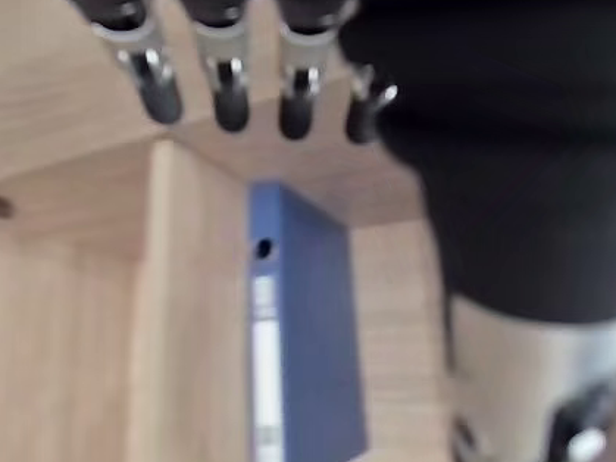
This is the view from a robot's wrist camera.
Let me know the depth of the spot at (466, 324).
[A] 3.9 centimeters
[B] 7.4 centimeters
[B] 7.4 centimeters
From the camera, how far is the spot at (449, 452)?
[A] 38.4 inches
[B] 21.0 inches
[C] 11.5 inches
[B] 21.0 inches
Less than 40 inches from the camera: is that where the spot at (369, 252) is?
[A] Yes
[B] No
[A] Yes
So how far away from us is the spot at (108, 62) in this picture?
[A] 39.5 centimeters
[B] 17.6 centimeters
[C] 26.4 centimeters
[C] 26.4 centimeters
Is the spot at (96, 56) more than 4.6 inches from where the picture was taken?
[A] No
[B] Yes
[B] Yes
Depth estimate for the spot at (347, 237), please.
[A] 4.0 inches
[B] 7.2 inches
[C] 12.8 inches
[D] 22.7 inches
[D] 22.7 inches
